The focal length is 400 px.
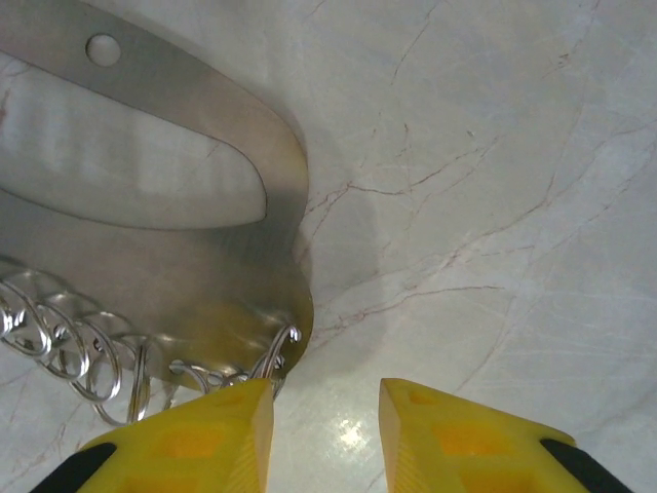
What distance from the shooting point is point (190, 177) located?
0.107 meters

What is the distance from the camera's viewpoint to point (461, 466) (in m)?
0.059

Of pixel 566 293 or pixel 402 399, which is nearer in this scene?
pixel 402 399

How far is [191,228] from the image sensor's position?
0.108 m

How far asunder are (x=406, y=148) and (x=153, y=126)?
69 mm

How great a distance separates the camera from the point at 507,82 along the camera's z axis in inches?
4.74

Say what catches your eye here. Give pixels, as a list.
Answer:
- chain [83, 354]

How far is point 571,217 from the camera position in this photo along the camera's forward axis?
0.127 meters

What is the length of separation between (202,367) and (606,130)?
143 millimetres

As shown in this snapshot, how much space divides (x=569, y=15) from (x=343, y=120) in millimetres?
79

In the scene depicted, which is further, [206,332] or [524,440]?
[206,332]

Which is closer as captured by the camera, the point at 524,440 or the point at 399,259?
the point at 524,440

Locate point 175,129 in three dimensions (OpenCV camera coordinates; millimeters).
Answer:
(-39, -31, 106)

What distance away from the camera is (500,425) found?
68 millimetres

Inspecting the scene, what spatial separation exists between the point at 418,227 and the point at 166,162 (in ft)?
0.238

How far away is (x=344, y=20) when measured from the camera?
11.1cm

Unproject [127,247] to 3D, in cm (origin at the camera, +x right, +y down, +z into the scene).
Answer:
(-5.1, 0.0, 10.6)

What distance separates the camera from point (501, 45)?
0.119 meters
